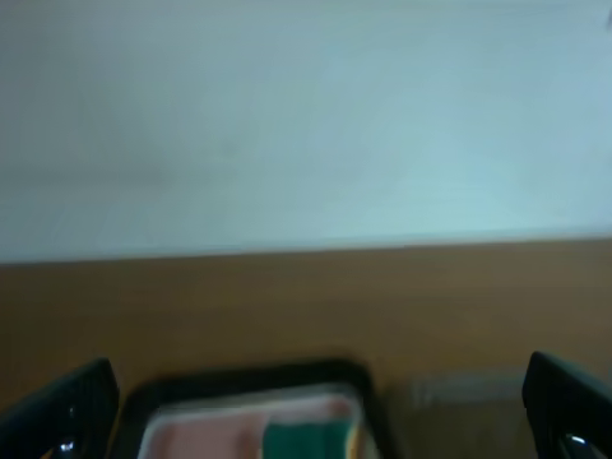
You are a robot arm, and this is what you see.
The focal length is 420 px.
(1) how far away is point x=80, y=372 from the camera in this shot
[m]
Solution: 0.085 metres.
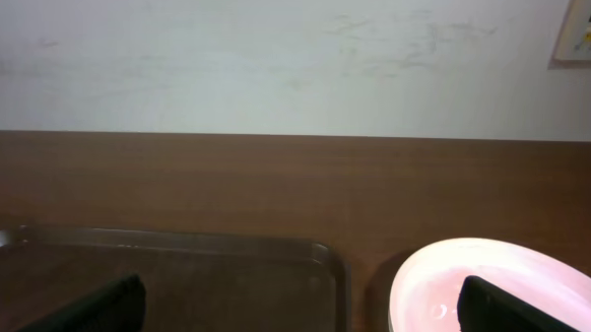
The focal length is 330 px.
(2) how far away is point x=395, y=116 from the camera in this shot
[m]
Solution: 0.605 metres.
